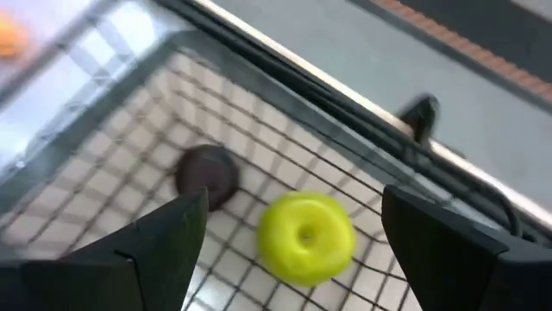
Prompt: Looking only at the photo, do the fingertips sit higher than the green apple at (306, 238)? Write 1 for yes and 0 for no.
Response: 1.

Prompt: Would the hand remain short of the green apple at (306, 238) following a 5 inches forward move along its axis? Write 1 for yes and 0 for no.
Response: 0

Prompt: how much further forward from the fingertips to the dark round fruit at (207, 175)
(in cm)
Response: 10.6 centimeters forward.

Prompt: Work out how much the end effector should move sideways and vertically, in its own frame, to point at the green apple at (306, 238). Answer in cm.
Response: Shift 1.2 centimeters right and 7.0 centimeters down.

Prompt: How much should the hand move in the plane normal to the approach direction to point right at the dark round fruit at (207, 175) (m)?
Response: It's 0.064 meters left and 0.038 meters down.

